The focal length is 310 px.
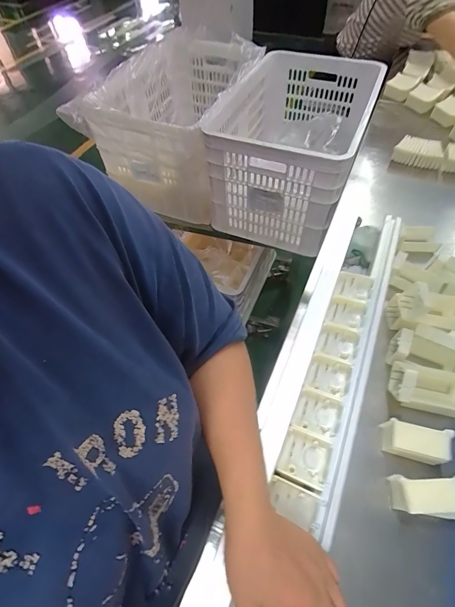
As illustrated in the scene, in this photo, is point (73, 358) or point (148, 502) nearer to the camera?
point (73, 358)

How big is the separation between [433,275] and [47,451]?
667 millimetres

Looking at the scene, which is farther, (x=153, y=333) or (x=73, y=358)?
(x=153, y=333)

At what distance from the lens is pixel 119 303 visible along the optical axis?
21.0cm

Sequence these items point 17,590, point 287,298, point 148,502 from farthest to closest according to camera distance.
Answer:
point 287,298 → point 148,502 → point 17,590

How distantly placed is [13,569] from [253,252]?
112.5 cm

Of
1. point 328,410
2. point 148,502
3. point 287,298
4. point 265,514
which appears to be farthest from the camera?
point 287,298

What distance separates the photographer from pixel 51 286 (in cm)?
17.9

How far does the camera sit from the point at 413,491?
395 mm

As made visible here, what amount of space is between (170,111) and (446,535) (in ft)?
4.532

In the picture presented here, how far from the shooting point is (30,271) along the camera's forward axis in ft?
0.564

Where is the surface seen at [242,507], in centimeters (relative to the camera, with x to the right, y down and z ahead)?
(1.3, 18.3, 28.1)

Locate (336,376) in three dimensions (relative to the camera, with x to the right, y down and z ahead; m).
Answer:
(0.141, 0.095, 0.407)

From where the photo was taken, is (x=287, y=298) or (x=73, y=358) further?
(x=287, y=298)

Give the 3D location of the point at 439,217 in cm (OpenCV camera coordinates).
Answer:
(67.4, -27.3, 99.5)

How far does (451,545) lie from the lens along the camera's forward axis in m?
0.452

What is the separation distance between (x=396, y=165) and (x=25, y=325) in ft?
3.427

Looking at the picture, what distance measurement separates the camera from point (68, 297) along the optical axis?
0.184m

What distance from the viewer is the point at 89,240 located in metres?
0.192

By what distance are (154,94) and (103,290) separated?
1.190 metres

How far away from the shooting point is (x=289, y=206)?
835 millimetres

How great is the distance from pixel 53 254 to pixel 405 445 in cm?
49.8

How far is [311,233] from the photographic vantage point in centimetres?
88.5
